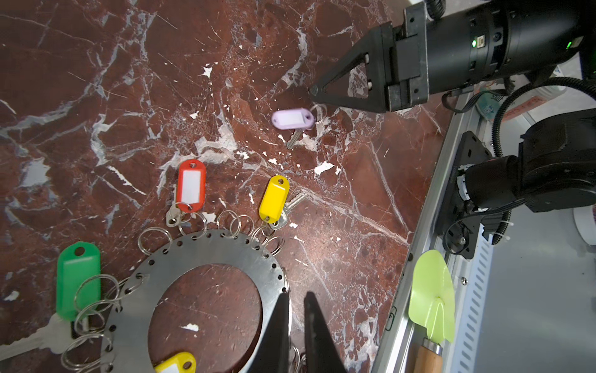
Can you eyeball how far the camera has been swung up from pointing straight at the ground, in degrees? 25
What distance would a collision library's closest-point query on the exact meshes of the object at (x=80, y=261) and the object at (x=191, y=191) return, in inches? 2.3
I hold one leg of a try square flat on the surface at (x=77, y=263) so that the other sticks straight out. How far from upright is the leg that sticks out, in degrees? 10
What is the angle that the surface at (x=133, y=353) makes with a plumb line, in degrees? 82
